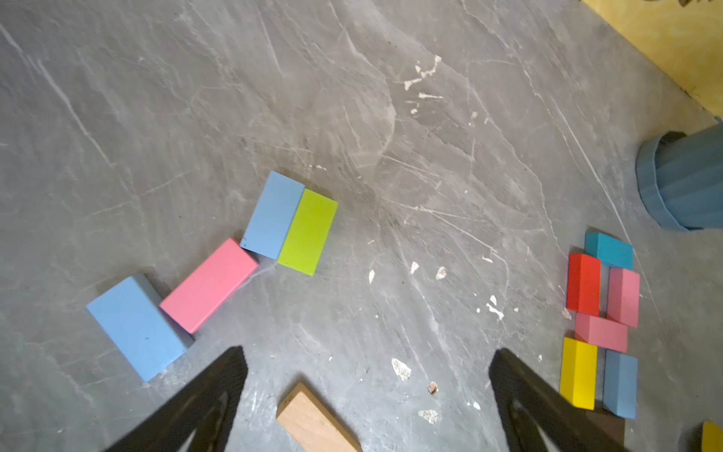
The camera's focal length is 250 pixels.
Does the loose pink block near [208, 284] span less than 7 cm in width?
Yes
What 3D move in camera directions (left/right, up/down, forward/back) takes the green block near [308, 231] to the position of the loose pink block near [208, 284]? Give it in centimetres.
6.6 cm left, 3.5 cm down, 2.4 cm back
